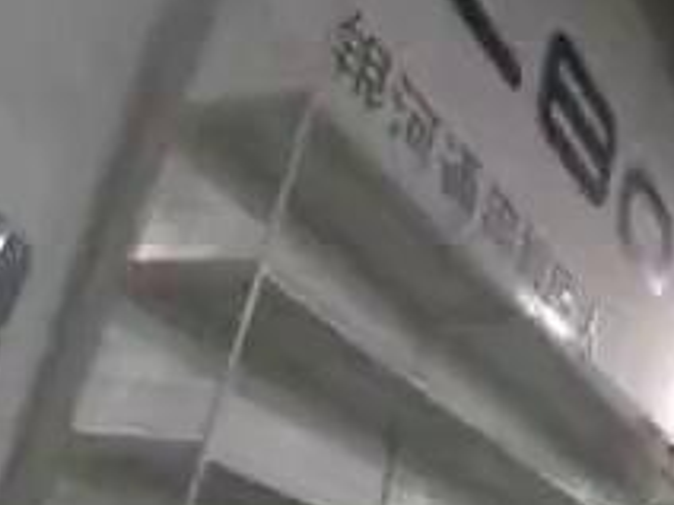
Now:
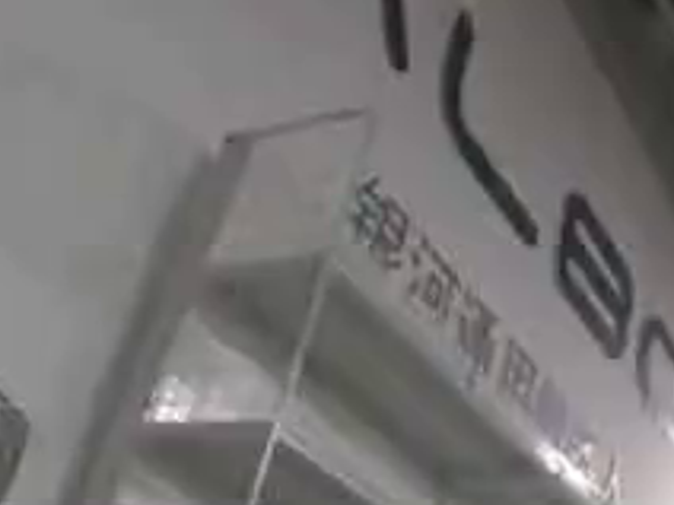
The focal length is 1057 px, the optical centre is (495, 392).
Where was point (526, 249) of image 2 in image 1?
[509, 91]
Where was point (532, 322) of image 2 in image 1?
[515, 167]
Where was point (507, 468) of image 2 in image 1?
[488, 314]
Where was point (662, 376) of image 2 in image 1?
[644, 224]
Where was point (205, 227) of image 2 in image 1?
[183, 60]
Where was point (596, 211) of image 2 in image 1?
[580, 53]
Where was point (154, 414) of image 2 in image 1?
[138, 251]
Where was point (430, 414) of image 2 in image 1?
[412, 257]
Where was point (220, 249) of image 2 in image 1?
[201, 84]
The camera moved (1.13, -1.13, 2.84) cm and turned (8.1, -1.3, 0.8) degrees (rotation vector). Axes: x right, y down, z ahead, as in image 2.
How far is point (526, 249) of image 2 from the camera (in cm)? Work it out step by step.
Match in image 1: (509, 91)
Lens distortion: small
Without the rotation = (509, 91) rotated by (-8.1, 1.3, -0.8) degrees = (529, 247)
Shift in x = 529 - 526 = 3 px, too small to triangulate
Depth by eye ≈ 341.5 cm
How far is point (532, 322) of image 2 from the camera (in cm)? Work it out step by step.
Match in image 1: (515, 167)
Lens distortion: small
Without the rotation = (515, 167) rotated by (-8.1, 1.3, -0.8) degrees = (536, 319)
Shift in x = 536 - 532 = 4 px, too small to triangulate
Depth by eye ≈ 341.2 cm
